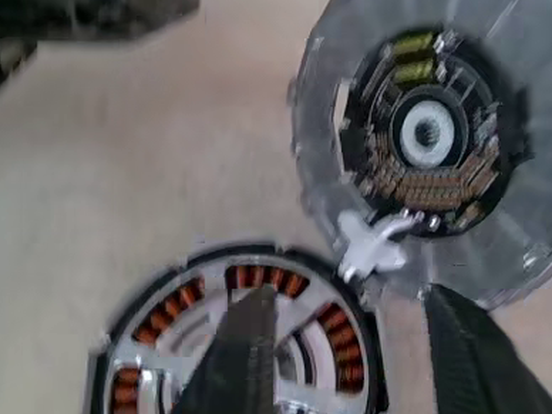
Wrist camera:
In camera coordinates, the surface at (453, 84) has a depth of 13.1 centimetres.
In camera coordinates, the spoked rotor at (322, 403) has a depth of 15.3 centimetres.
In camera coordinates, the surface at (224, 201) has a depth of 23.7 centimetres.
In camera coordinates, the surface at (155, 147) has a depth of 26.7 centimetres.
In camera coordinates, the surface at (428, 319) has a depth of 9.8 centimetres.
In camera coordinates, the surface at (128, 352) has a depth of 17.7 centimetres.
